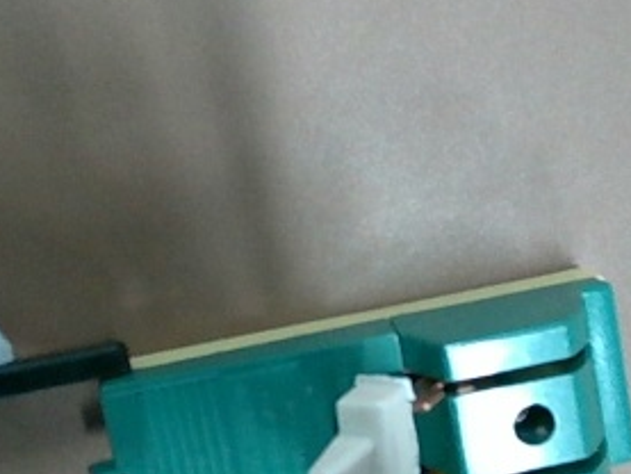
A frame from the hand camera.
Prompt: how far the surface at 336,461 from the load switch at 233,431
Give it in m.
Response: 0.035 meters

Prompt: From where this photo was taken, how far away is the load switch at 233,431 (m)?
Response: 0.195 meters

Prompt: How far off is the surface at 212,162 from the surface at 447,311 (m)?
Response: 0.068 meters

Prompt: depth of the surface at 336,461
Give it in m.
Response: 0.168 meters

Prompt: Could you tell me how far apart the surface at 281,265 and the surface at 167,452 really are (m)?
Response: 0.055 meters

